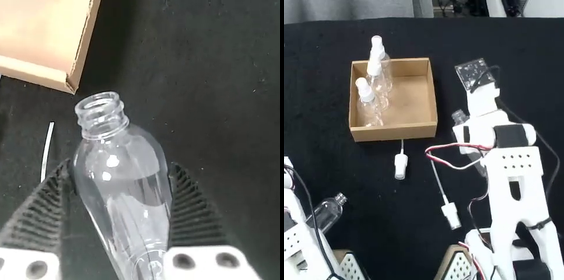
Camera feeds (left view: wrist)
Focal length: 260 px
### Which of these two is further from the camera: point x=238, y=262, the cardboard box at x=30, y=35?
the cardboard box at x=30, y=35

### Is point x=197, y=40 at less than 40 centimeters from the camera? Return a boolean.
true

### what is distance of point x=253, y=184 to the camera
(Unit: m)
approx. 0.232 meters

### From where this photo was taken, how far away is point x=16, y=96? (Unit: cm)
approx. 20.9 centimeters

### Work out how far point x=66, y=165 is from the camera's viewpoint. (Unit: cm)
approx. 12.5 centimeters

